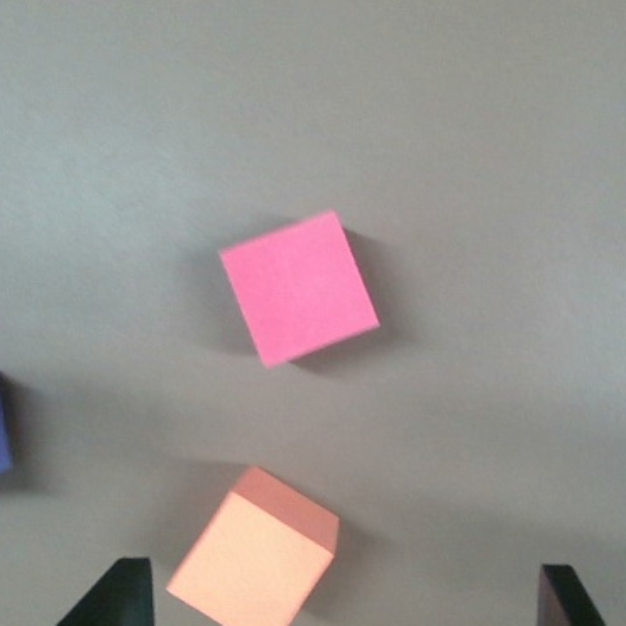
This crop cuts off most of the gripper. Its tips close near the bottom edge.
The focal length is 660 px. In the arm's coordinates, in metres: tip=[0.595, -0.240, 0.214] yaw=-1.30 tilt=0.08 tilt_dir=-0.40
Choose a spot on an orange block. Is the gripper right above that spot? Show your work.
Orange block: at (252, 559)
Going straight down, the gripper lands at: (353, 446)
Gap right in the image: about -0.049 m
Gap up in the image: about -0.043 m
Image right, in the arm's axes = (cos(yaw), sin(yaw)) = (cos(-1.30), sin(-1.30)) = (0.267, -0.964)
Image up, in the arm's axes = (-sin(yaw), cos(yaw)) = (0.964, 0.267)
Move = gap right * image right + gap up * image up = -0.049 * (0.267, -0.964) + (-0.043) * (0.964, 0.267) = (-0.055, 0.036) m
Goal = tip + move = (0.595, -0.240) + (-0.055, 0.036) = (0.540, -0.204) m
Length of the move = sqrt((-0.055)^2 + 0.036^2) = 0.066 m
Lined up (within 0.02 m)? 0.066 >= 0.02, so no
